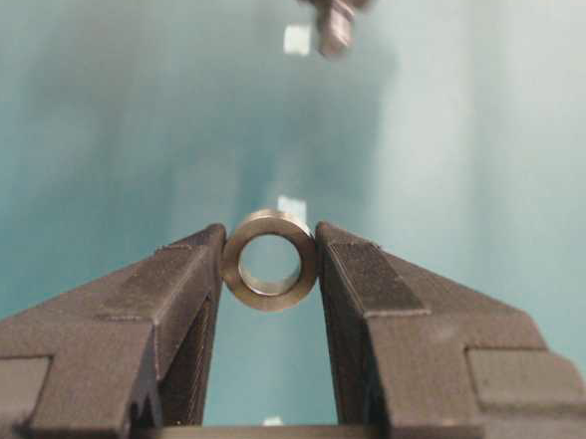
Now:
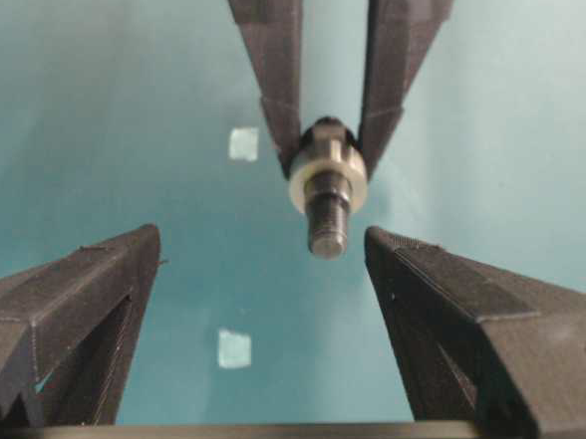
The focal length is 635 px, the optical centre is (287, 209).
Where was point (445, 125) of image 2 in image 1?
[486, 33]
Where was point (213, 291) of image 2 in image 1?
[277, 164]
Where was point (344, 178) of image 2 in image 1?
moved
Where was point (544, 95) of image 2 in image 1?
[576, 9]
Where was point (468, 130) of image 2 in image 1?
[507, 38]
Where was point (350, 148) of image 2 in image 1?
moved
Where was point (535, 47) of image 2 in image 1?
out of view
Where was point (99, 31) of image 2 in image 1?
out of view
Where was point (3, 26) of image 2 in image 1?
out of view
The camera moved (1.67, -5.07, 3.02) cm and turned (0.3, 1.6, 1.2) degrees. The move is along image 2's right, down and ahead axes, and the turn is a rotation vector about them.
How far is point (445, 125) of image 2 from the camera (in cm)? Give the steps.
In image 1: (486, 33)
Lens distortion: small
Corrected for the turn = (486, 33) rotated by (-0.3, -1.6, -1.2) degrees = (463, 34)
Parallax in y = 34 − 125 = -91 px
Pixels from centre = 34 − 209 = -175 px
Depth = (focal length × move down − pixels from centre × move ahead) / parallax = (635 × (-5.07) − (-175) × 3.02) / (-91) = (-3219.45 − (-528.5)) / (-91) = -2690.95 / (-91) = 29.6 cm
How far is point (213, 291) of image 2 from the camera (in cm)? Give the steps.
In image 1: (277, 164)
Lens distortion: small
Corrected for the turn = (277, 164) rotated by (-0.3, -1.6, -1.2) degrees = (258, 168)
Parallax in y = 168 − 291 = -123 px
Pixels from centre = 168 − 209 = -41 px
Depth = (focal length × move down − pixels from centre × move ahead) / parallax = (635 × (-5.07) − (-41) × 3.02) / (-123) = (-3219.45 − (-123.82)) / (-123) = -3095.63 / (-123) = 25.2 cm
